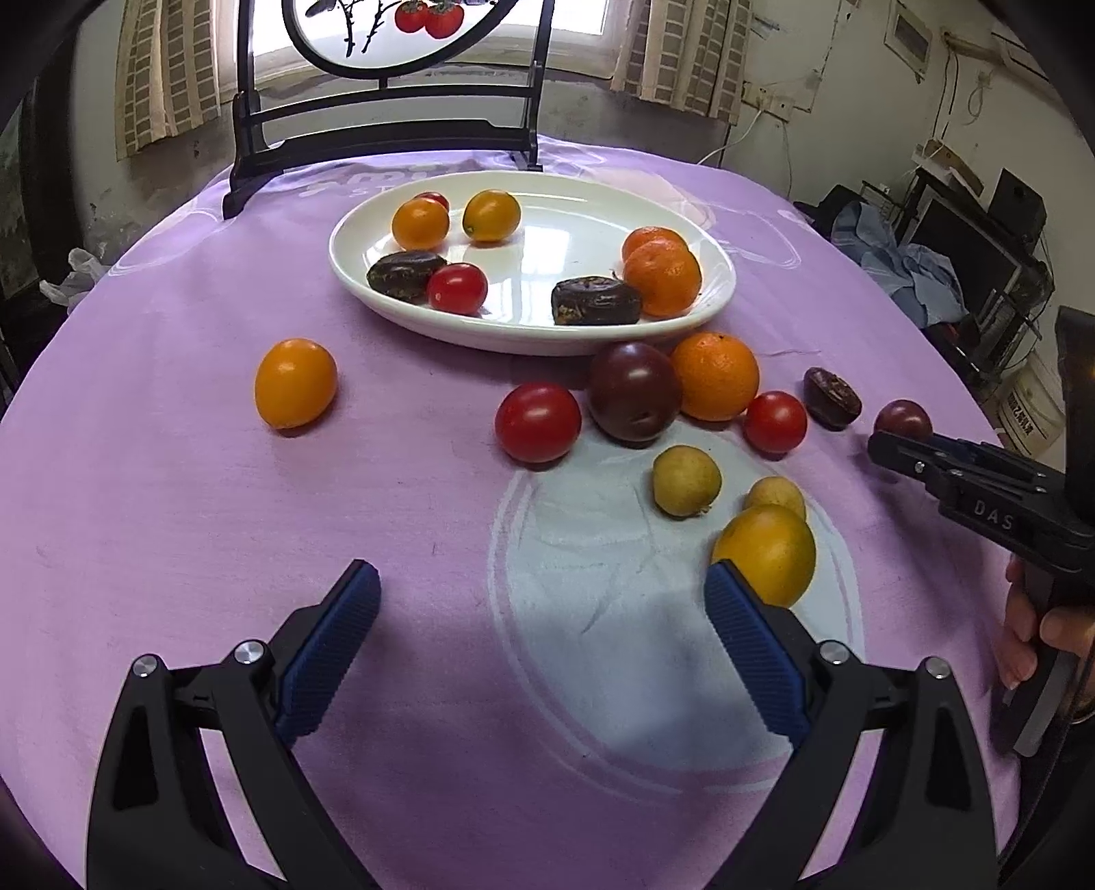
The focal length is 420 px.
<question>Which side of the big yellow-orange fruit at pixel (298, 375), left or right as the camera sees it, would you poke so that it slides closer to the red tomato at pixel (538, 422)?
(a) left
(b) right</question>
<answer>(a) left</answer>
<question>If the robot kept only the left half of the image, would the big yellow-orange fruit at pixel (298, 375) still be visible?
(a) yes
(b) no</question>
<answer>(a) yes</answer>
